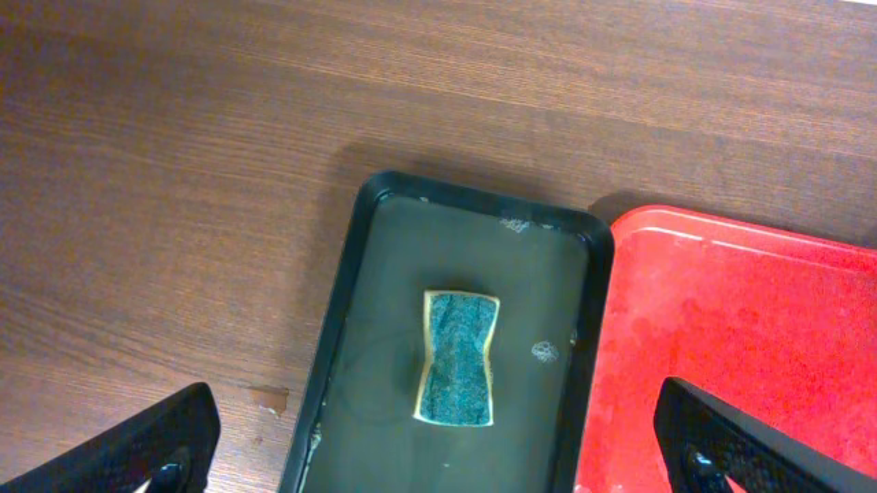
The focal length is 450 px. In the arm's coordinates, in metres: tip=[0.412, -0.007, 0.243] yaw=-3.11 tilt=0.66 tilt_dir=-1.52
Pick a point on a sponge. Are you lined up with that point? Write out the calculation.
Sponge: pixel (455, 397)
Where the gripper would land if lowered straight down: (442, 360)
Offset right in the picture: about 0.009 m
Offset up in the picture: about -0.025 m
Picture right, in the arm's axes = (cos(yaw), sin(yaw)) = (cos(-3.11), sin(-3.11)) = (-1.000, -0.032)
Picture up, in the arm's axes = (-sin(yaw), cos(yaw)) = (0.032, -1.000)
Move = offset right * picture right + offset up * picture up = 0.009 * (-1.000, -0.032) + (-0.025) * (0.032, -1.000) = (-0.010, 0.025) m
New position = tip + move = (0.412, -0.007) + (-0.010, 0.025) = (0.402, 0.018) m
Distance to move = sqrt((-0.010)^2 + 0.025^2) = 0.027 m
Lined up (within 0.02 m)? 0.027 >= 0.02, so no
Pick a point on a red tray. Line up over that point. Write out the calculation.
Red tray: pixel (742, 303)
Where the gripper would land if lowered straight down: (442, 360)
Offset right in the picture: about 0.233 m
Offset up in the picture: about 0.043 m
Picture right, in the arm's axes = (cos(yaw), sin(yaw)) = (cos(-3.11), sin(-3.11)) = (-1.000, -0.032)
Picture up, in the arm's axes = (-sin(yaw), cos(yaw)) = (0.032, -1.000)
Move = offset right * picture right + offset up * picture up = 0.233 * (-1.000, -0.032) + 0.043 * (0.032, -1.000) = (-0.232, -0.050) m
New position = tip + move = (0.412, -0.007) + (-0.232, -0.050) = (0.180, -0.057) m
Distance to move = sqrt((-0.232)^2 + (-0.050)^2) = 0.237 m
Already lined up (within 0.02 m)? 0.237 >= 0.02, so no
